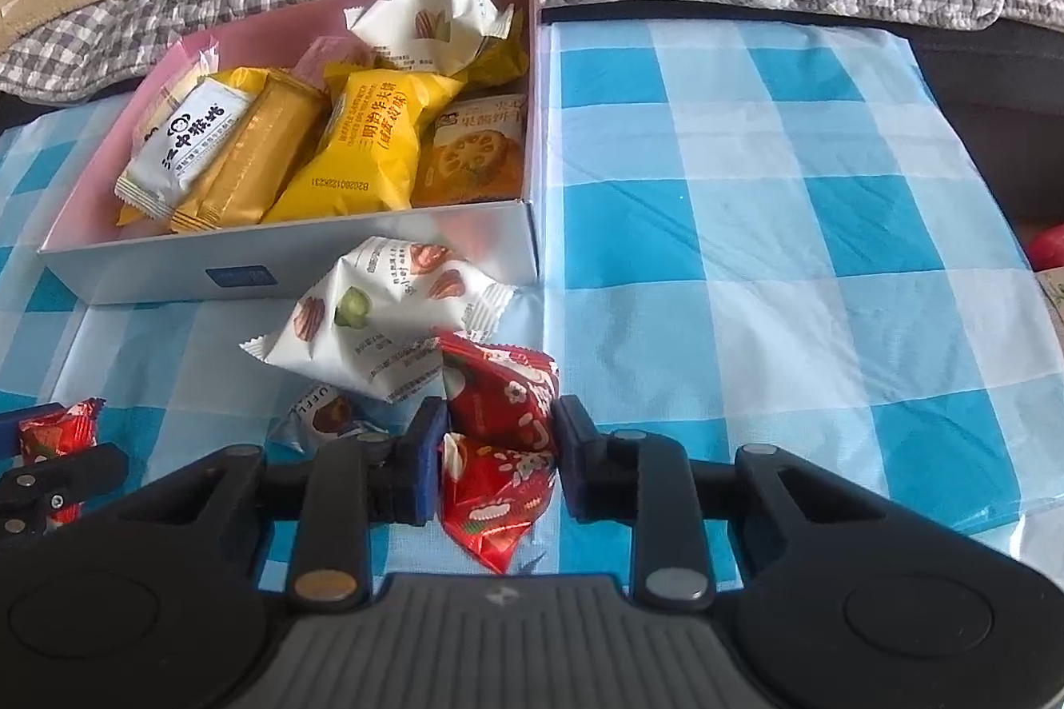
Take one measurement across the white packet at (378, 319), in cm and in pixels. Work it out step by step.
Real span ≈ 4.5 cm
Opposite edges: (333, 268), (430, 378)
Span in pixels = √((430 - 333)² + (378 - 268)²) = 147 px
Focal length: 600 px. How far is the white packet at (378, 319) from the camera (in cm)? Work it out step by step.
Distance = focal length × real span / span in pixels = 600 × 4.5 / 147 = 18.4 cm
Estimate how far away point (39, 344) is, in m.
0.268
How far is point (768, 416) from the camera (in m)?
0.183
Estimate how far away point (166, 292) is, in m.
0.254
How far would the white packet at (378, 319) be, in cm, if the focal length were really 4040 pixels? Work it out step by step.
Distance = focal length × real span / span in pixels = 4040 × 4.5 / 147 = 123.7 cm
